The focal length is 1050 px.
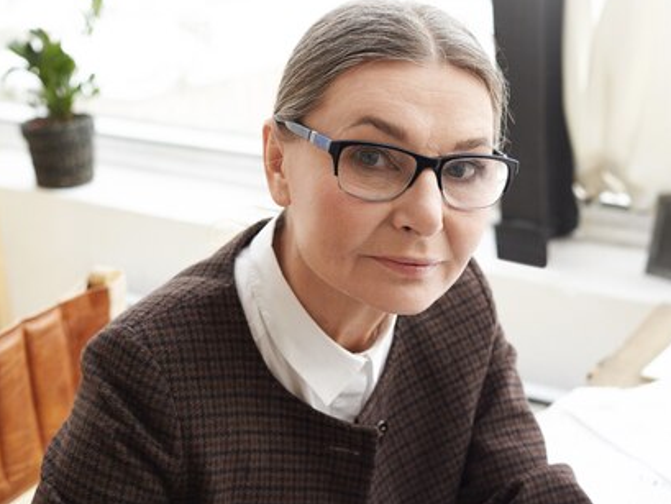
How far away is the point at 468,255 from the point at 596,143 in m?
1.29

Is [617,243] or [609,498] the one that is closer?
[609,498]

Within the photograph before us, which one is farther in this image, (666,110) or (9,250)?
(9,250)

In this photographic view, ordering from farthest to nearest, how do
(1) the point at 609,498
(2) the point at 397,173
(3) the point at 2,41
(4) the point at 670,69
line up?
(3) the point at 2,41 → (4) the point at 670,69 → (1) the point at 609,498 → (2) the point at 397,173

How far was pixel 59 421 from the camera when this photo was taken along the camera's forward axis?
149cm

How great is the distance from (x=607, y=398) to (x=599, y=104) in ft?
2.96

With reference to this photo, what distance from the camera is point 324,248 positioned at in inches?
39.7

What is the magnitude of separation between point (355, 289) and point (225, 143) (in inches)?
86.6

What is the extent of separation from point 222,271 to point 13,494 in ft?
1.72

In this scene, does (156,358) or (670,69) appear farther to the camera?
(670,69)

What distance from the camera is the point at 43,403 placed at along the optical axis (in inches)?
57.6

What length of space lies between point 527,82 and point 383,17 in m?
1.21

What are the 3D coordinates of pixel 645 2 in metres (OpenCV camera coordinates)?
(0.63, -0.50, 2.10)

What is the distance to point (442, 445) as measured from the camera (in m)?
1.24

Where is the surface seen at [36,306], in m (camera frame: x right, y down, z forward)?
(-0.93, 0.17, 3.33)

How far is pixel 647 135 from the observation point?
2181mm

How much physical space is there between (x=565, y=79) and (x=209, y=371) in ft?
4.59

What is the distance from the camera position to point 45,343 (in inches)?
56.9

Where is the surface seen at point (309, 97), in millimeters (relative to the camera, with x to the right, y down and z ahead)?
(-25, -148, 1010)

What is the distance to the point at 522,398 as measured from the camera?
1.29 meters

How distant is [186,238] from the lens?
9.40 ft

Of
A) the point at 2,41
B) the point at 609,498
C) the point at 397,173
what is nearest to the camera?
the point at 397,173

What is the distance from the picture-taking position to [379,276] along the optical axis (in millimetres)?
1006
